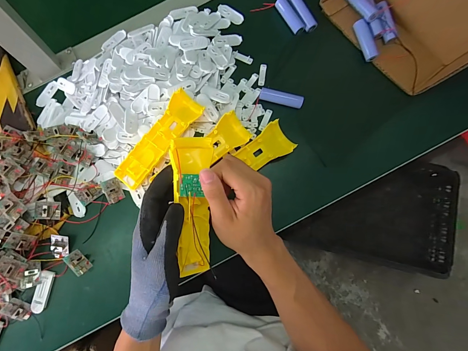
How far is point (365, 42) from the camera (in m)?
0.412
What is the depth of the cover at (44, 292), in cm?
39.4
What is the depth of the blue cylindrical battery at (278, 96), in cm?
41.5
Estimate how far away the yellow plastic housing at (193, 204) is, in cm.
30.0
